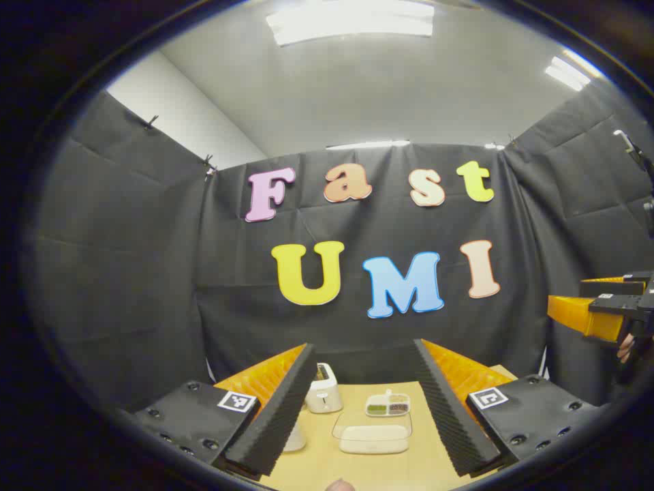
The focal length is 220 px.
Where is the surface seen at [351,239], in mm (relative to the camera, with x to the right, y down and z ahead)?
(119, -32, 1038)

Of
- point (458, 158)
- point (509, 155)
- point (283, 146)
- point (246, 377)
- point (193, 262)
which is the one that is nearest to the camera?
point (246, 377)

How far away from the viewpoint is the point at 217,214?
1283 mm

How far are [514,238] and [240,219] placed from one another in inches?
58.08

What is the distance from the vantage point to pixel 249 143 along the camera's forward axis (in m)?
2.934

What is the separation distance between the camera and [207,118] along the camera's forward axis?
193.7 centimetres

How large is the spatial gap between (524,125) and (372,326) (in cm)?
339.0

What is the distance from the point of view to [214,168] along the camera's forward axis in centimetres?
146.9

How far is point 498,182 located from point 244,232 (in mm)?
1443

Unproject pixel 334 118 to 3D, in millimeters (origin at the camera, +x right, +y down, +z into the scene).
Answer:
(19, -1917, 2443)

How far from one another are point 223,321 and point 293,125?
2.832 meters

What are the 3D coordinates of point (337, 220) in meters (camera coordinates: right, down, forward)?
(0.051, -0.142, 1.083)

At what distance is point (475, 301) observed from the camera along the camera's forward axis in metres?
0.774

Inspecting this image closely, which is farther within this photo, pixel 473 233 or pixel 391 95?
pixel 391 95

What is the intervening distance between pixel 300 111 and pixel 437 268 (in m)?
2.728

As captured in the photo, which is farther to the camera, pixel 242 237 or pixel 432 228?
pixel 242 237

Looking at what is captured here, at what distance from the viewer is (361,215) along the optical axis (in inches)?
41.56

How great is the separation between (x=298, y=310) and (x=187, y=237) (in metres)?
0.857

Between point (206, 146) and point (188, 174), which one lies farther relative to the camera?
point (206, 146)

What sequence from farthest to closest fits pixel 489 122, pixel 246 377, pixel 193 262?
1. pixel 489 122
2. pixel 193 262
3. pixel 246 377

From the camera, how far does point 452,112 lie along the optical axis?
190.6 cm

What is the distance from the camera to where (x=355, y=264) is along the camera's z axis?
3.274 ft

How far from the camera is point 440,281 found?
2.872ft
